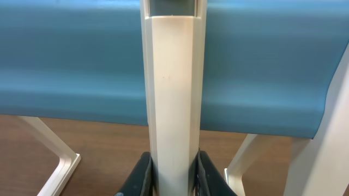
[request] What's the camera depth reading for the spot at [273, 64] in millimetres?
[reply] about 94 mm
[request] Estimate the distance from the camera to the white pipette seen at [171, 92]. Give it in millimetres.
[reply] about 69 mm
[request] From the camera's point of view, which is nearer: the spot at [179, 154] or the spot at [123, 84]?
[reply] the spot at [179, 154]
